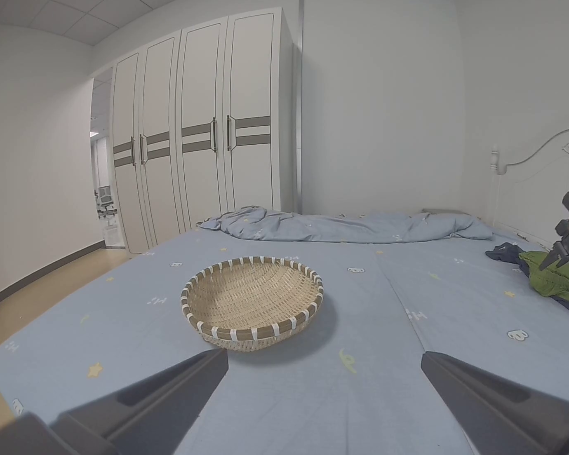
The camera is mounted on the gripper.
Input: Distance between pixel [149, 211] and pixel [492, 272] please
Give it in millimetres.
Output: 2213
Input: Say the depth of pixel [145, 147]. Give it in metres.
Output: 1.572
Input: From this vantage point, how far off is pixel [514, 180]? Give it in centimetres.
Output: 84.2
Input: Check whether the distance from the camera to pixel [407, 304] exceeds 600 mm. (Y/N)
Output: N
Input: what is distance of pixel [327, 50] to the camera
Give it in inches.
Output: 62.1
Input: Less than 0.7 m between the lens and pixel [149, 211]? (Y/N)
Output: N
